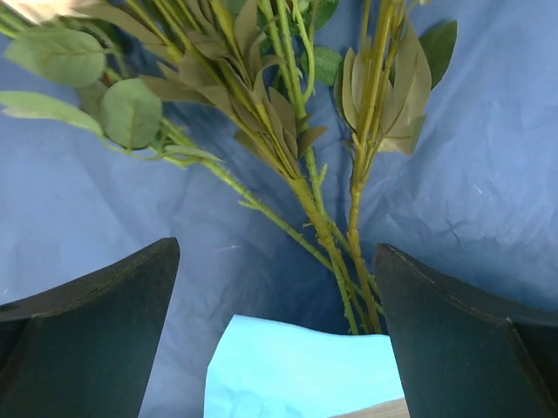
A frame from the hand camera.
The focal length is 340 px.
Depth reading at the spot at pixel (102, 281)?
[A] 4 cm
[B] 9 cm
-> B
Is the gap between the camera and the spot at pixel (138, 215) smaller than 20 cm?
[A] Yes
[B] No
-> B
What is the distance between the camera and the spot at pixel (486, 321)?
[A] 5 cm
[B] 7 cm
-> B
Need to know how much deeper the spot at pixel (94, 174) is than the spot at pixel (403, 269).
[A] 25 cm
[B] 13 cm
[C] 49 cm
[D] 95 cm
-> B
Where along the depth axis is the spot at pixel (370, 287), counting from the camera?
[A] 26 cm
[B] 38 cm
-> A
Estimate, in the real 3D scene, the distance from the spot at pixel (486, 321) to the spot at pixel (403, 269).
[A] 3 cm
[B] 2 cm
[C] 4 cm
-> C
